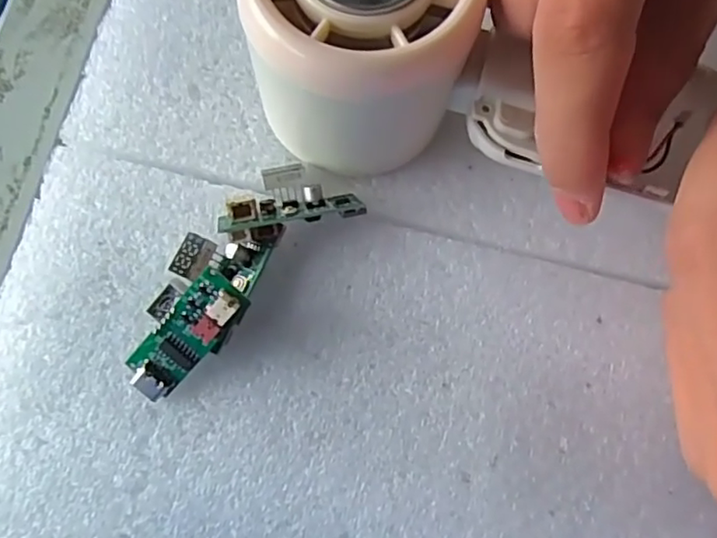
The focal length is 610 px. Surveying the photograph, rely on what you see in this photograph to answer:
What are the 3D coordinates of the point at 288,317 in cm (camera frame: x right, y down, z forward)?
(-1.9, 1.3, 16.7)

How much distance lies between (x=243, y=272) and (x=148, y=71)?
71 mm

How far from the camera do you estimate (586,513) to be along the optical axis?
0.153m

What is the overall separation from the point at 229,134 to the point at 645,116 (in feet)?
0.362

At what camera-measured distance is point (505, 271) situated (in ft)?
0.550

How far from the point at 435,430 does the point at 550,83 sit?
0.089 meters

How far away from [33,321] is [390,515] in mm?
109

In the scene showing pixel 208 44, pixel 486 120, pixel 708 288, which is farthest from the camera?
pixel 208 44

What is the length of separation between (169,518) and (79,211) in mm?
88

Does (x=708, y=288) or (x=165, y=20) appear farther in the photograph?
(x=165, y=20)

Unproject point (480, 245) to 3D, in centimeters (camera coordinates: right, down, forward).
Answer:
(3.4, -0.7, 17.0)

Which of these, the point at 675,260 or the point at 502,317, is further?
the point at 502,317

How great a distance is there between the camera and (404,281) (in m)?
0.168

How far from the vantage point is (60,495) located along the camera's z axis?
158 mm

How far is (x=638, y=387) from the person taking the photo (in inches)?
6.36

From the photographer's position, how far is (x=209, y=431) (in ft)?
0.525

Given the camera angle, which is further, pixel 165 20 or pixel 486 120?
pixel 165 20

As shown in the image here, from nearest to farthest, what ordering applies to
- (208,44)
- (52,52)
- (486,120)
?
(486,120), (208,44), (52,52)

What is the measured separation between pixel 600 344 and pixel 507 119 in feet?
0.216

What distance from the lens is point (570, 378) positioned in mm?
162

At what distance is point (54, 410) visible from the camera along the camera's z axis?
162mm

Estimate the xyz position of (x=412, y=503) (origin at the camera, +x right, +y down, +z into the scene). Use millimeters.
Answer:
(14, 60, 155)

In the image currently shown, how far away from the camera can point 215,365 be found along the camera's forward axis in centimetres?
16.4
